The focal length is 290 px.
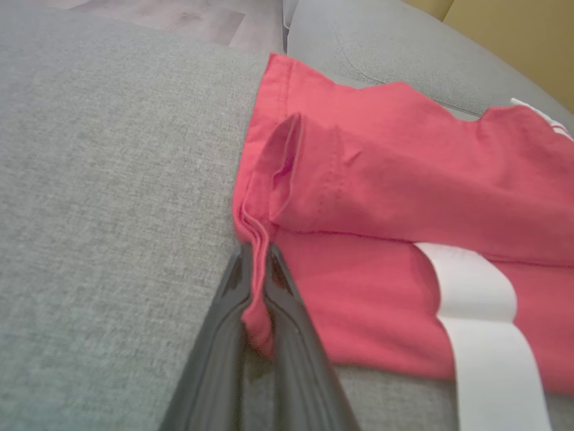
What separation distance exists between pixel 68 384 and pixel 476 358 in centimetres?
11.4

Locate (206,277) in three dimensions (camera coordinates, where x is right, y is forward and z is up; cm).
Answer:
(-2.5, 9.0, -2.0)

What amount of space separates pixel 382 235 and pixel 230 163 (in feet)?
0.23

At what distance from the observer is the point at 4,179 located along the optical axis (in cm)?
8.8

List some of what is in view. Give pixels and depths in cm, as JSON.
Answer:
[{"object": "white label", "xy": [482, 322], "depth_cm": 10.6}, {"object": "red hem", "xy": [256, 251], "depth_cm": 9.5}]

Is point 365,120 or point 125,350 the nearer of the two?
point 125,350

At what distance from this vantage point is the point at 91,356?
0.07 meters

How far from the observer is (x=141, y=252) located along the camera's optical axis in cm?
8.8

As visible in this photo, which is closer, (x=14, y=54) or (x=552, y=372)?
(x=552, y=372)

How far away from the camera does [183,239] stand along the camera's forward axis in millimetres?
96

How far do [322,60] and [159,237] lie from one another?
57.2 cm

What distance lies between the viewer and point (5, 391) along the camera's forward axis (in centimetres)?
5.6

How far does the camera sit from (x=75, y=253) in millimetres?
81

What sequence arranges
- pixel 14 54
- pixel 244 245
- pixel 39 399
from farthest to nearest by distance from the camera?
pixel 14 54 → pixel 244 245 → pixel 39 399

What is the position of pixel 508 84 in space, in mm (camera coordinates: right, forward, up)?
(426, 604, 252)

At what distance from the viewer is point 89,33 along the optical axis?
184mm

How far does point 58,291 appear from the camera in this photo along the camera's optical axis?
73mm

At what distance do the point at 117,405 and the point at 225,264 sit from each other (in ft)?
0.16
